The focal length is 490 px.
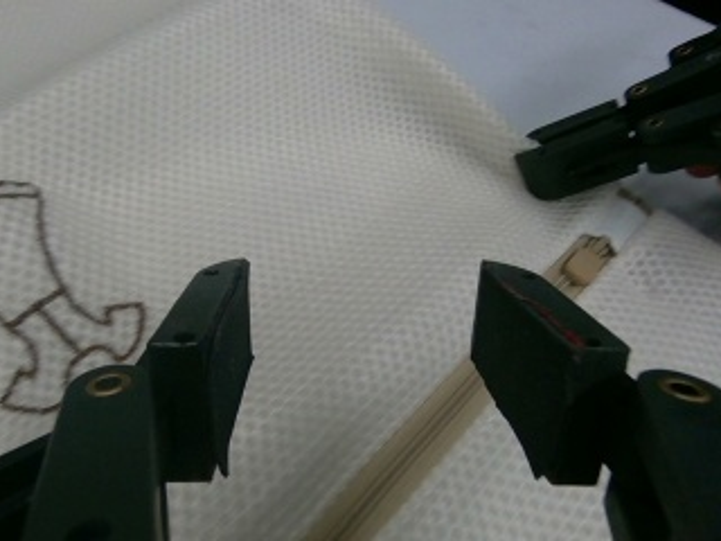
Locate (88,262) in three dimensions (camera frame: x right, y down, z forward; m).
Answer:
(-0.088, -0.003, 0.150)

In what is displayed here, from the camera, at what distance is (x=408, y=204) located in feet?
0.651

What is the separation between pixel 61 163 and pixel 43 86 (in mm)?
41

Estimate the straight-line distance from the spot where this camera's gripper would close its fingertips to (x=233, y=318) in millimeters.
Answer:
34

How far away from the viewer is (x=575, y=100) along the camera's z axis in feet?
0.867

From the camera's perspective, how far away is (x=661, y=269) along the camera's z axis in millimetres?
185

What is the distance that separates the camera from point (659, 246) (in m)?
0.189

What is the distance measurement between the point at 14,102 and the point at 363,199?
139 mm

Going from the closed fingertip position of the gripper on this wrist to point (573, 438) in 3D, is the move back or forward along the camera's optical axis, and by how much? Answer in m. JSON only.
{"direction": "back", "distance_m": 0.039}

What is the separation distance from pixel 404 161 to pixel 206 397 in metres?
0.160

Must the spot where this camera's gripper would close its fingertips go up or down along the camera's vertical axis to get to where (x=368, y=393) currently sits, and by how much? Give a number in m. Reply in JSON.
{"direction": "down", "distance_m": 0.030}

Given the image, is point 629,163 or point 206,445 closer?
point 206,445

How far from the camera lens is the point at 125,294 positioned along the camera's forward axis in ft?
0.489

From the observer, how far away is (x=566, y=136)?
19.8 centimetres

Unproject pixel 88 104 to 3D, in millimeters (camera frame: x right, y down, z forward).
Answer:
(-106, -65, 181)

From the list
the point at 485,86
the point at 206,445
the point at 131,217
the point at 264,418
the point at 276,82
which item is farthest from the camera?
the point at 485,86

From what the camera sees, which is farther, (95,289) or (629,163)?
(629,163)

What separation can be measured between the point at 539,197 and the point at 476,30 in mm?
132

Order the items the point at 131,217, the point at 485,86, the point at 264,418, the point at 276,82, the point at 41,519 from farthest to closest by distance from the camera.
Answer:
the point at 485,86, the point at 276,82, the point at 131,217, the point at 264,418, the point at 41,519

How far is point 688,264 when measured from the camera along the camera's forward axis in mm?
185

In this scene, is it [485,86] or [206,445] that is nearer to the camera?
[206,445]

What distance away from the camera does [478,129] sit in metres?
0.209

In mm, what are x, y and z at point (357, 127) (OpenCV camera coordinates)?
(-2, -63, 215)

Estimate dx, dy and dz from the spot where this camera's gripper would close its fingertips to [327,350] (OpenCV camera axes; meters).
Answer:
(-0.010, 0.018, 0.042)

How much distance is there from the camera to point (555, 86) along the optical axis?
0.879 ft

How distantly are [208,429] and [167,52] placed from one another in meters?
0.185

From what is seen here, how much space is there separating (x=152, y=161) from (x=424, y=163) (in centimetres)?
11.1
